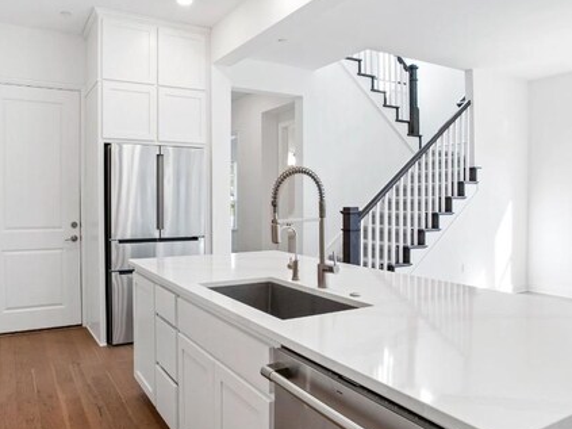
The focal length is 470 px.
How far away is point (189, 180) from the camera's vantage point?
4.19 m

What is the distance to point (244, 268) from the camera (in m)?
2.50

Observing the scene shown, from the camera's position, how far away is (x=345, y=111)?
6.15 metres

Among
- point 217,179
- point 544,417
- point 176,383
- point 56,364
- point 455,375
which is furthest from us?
point 217,179

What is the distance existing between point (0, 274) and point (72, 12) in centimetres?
240

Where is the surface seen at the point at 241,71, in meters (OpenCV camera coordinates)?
(-0.49, -1.55, 4.96)

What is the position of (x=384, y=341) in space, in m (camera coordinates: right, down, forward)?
(0.26, 0.34, 1.31)

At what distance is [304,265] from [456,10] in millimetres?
2812

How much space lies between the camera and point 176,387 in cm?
222

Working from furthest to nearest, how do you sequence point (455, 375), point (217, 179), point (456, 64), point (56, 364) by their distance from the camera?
point (456, 64), point (217, 179), point (56, 364), point (455, 375)

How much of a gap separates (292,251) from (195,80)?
2698mm

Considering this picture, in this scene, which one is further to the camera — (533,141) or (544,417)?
(533,141)

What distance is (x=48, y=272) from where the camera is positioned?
13.7 ft

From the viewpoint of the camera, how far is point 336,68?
6053 millimetres

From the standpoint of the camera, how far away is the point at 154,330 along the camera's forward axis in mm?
2505

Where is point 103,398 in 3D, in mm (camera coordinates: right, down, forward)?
(-1144, 1149, 2868)

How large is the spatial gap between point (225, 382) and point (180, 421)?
625 millimetres

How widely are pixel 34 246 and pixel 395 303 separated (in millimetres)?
3599

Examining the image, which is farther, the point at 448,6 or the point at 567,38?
the point at 567,38

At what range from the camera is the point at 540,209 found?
6.68 meters

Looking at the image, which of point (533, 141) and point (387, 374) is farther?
point (533, 141)

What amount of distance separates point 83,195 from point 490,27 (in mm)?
4158

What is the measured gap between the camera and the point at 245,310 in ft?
5.39
